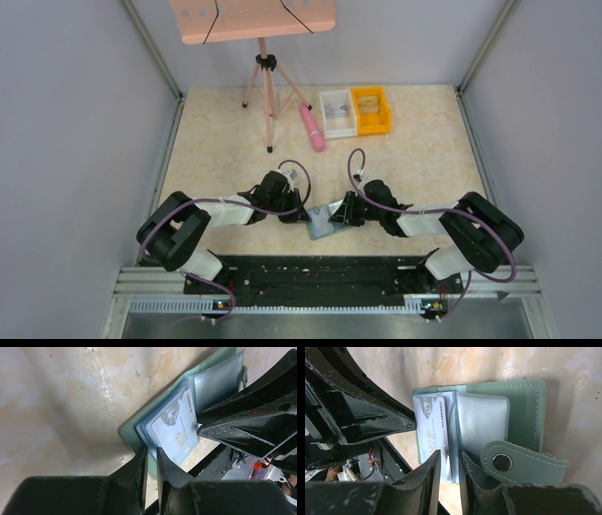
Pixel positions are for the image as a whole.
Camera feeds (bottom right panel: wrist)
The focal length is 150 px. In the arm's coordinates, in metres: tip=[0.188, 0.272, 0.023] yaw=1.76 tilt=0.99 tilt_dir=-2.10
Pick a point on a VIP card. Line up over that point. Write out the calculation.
VIP card: at (433, 427)
Where the gripper would land: (449, 453)
Gap right in the image ≈ -0.023 m
Gap up in the image ≈ 0.022 m
Image right, in the arm's axes = (cos(yaw), sin(yaw)) = (cos(1.76), sin(1.76)) = (-0.188, 0.982)
Image up, in the arm's axes = (-sin(yaw), cos(yaw)) = (-0.982, -0.188)
Move = gap right × image right + gap up × image up = -0.023 × (-0.188, 0.982) + 0.022 × (-0.982, -0.188) = (-0.017, -0.027) m
Target = tip + move = (0.188, 0.272) + (-0.017, -0.027) = (0.171, 0.245) m
Distance to move = √((-0.017)² + (-0.027)²) = 0.032 m
Lined up already (within 0.02 m)? 0.032 ≥ 0.02, so no
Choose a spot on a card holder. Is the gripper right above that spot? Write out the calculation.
Card holder: at (522, 406)
Where the gripper would land: (449, 453)
Gap right in the image ≈ 0.063 m
Gap up in the image ≈ 0.051 m
Image right, in the arm's axes = (cos(yaw), sin(yaw)) = (cos(1.76), sin(1.76)) = (-0.188, 0.982)
Image up, in the arm's axes = (-sin(yaw), cos(yaw)) = (-0.982, -0.188)
Move = gap right × image right + gap up × image up = 0.063 × (-0.188, 0.982) + 0.051 × (-0.982, -0.188) = (-0.062, 0.052) m
Target = tip + move = (0.188, 0.272) + (-0.062, 0.052) = (0.126, 0.324) m
Distance to move = √((-0.062)² + 0.052²) = 0.081 m
Lined up (within 0.02 m)? 0.081 ≥ 0.02, so no
